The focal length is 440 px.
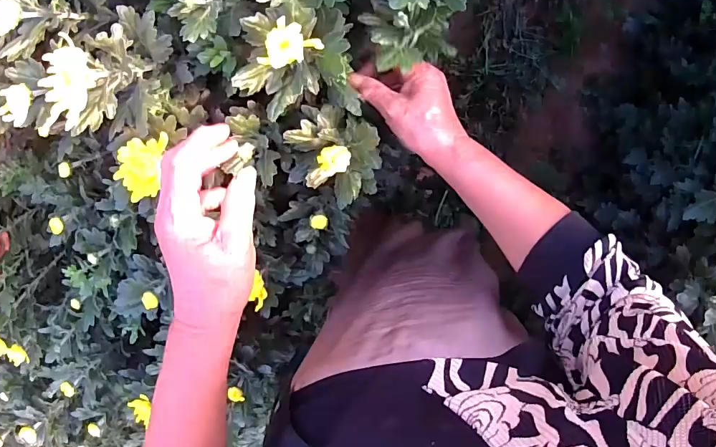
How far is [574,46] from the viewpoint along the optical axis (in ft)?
3.108

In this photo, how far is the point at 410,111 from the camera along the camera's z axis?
0.411m

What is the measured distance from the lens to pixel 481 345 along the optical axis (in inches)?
14.75

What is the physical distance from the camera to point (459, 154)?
1.308 ft

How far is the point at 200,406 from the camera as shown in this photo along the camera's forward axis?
0.952ft

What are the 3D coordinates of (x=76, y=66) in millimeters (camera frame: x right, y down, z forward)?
(-239, -142, 307)

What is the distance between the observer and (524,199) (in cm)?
37.2

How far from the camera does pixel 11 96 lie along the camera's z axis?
32.2 cm

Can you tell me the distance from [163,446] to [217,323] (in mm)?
106

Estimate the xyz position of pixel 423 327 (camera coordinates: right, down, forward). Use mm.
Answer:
(63, 99, 413)

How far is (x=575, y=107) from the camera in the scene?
3.158 ft

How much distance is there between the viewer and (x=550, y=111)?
40.01 inches

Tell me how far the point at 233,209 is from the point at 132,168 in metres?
0.162

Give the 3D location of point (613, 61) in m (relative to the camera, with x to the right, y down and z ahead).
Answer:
(0.593, -0.398, 0.867)

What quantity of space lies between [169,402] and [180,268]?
0.101 metres

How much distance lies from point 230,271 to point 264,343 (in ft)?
1.323
